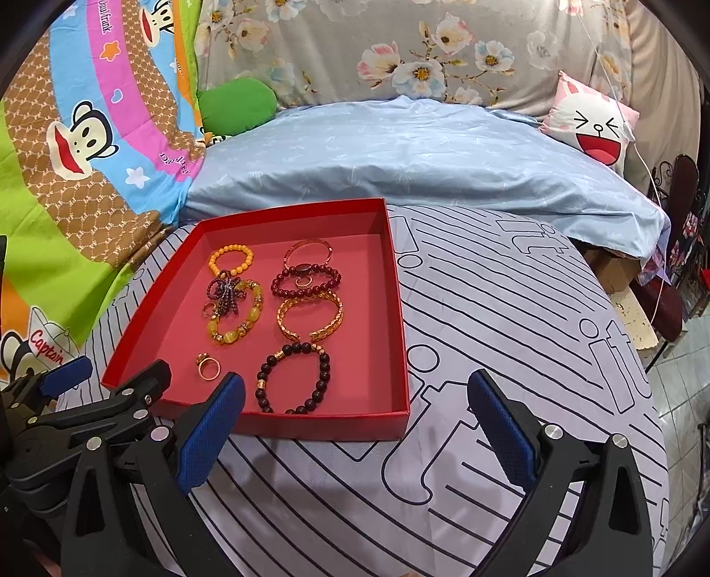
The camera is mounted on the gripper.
* **estimated depth of the striped cloth at (510, 311):** 22.3 cm
* **shallower of the spot at (367, 310) and the spot at (205, 176):** the spot at (367, 310)
* **the spot at (152, 232) vs the spot at (302, 326) closest:** the spot at (302, 326)
* **the gold cuff at (311, 315) observed depth:** 24.3 cm
* **foreground pick, the spot at (458, 143) vs the spot at (187, 306):** the spot at (187, 306)
